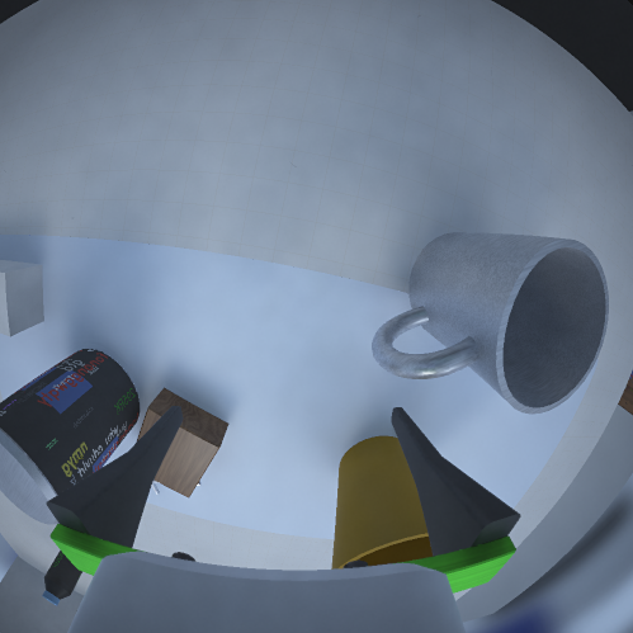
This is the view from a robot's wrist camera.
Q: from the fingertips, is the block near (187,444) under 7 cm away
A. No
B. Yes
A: A.
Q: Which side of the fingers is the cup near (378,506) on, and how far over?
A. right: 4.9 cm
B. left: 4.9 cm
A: A.
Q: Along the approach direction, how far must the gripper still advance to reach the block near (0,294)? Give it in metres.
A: 0.021 m
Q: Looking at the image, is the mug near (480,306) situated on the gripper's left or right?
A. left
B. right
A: B.
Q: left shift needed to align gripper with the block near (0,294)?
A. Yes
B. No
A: A.
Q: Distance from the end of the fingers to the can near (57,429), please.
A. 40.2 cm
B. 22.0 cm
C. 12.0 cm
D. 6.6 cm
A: C.
